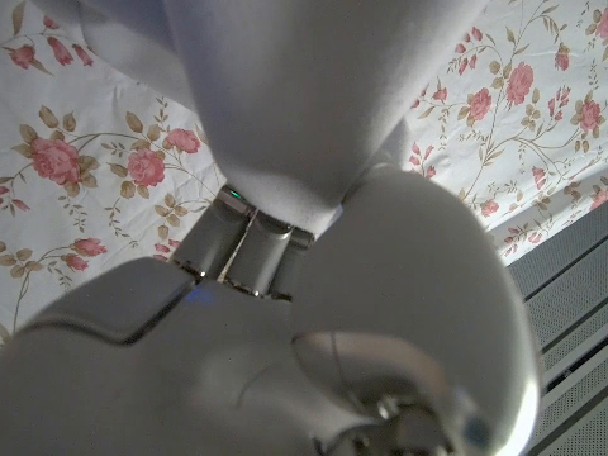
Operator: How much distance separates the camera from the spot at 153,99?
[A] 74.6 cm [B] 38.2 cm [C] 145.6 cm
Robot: [B]
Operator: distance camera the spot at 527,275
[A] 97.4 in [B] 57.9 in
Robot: [B]
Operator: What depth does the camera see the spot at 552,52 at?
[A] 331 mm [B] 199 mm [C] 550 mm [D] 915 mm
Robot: [C]
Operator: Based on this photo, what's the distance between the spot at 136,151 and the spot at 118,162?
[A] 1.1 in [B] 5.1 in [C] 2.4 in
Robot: [A]
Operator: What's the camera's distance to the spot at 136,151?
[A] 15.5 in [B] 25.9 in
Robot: [A]
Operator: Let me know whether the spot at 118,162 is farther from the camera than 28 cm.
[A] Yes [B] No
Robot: [A]
